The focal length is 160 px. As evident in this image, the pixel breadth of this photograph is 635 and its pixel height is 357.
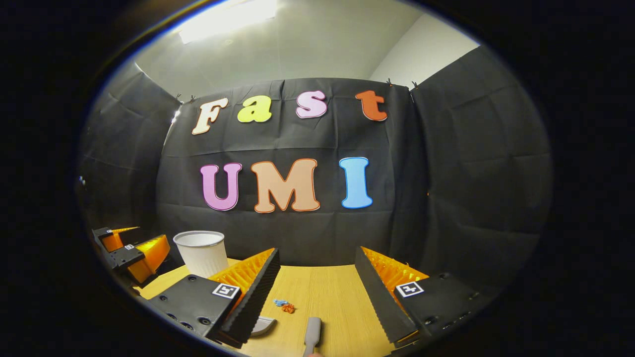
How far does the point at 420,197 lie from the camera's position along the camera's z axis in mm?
697

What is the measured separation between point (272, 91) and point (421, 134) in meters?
0.842

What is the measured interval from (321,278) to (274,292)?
8.68 inches

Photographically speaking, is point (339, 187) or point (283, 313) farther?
point (339, 187)

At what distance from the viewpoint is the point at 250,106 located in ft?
2.361

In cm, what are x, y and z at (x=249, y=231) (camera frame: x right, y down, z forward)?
(-32.2, 20.9, 74.9)

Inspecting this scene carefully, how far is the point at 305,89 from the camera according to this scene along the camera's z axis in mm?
706

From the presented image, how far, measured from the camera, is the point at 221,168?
2.417ft

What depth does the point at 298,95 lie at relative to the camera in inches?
27.92

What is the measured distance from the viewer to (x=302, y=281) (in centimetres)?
57.8

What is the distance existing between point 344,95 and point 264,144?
505 millimetres

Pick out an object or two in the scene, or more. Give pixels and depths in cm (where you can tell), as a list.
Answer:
- grey broom handle (312,335)
- bin (201,253): 38.9 cm

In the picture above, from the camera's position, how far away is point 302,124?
72.6 centimetres

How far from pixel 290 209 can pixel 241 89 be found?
2.768 feet

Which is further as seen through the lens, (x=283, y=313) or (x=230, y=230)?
(x=230, y=230)

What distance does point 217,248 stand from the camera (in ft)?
1.460

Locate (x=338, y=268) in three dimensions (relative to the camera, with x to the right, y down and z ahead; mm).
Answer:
(118, 405, 705)
